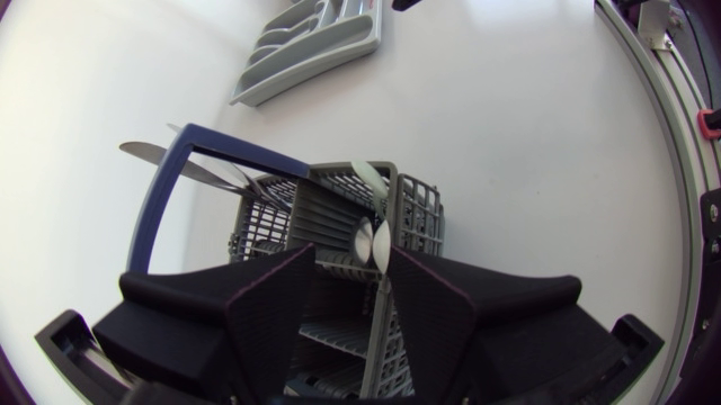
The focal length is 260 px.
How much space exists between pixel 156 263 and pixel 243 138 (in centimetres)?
39.1

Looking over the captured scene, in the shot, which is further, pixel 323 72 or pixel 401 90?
pixel 323 72

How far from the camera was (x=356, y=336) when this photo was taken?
14.4 cm

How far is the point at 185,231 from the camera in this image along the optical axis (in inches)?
22.19

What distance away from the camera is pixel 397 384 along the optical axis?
0.404 feet

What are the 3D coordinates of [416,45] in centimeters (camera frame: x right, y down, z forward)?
(9.4, -19.4, 31.4)

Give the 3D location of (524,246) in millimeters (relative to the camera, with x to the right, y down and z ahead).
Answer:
(147, 53, 174)

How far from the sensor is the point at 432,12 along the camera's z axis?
318 mm

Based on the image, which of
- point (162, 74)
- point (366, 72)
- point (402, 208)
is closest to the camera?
point (402, 208)

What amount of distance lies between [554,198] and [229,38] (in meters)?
0.95

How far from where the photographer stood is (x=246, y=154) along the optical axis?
13.3 cm

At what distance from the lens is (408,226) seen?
0.454 ft

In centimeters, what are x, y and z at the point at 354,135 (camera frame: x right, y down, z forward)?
(0.6, -6.2, 32.5)

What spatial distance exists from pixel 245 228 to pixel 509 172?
0.801 feet

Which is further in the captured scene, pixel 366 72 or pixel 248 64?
pixel 248 64

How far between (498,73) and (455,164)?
0.399 ft

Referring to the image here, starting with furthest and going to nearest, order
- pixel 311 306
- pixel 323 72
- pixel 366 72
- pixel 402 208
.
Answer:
pixel 323 72 → pixel 366 72 → pixel 311 306 → pixel 402 208

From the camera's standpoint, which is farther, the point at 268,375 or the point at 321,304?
the point at 321,304

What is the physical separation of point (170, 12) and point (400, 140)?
815 millimetres

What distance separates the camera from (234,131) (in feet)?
1.83

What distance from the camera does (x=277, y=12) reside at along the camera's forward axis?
89.6cm

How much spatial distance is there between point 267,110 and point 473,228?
44.0 centimetres

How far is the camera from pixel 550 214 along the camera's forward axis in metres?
0.17
